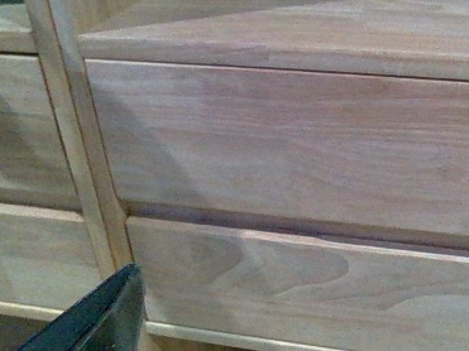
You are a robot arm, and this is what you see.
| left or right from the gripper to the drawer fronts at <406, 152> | Right |
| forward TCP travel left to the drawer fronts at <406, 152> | 0.26 m |
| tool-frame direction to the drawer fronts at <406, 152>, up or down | Down |
